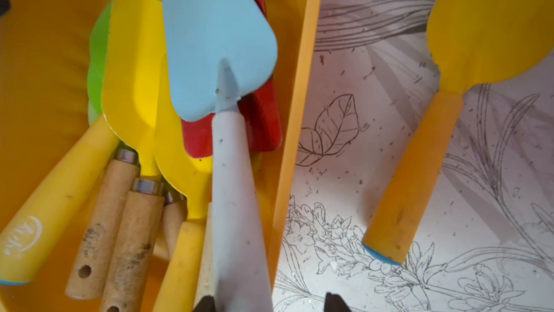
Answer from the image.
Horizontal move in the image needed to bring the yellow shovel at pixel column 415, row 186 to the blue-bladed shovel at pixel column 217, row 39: left.
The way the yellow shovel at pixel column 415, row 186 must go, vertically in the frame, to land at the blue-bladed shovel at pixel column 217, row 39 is up.
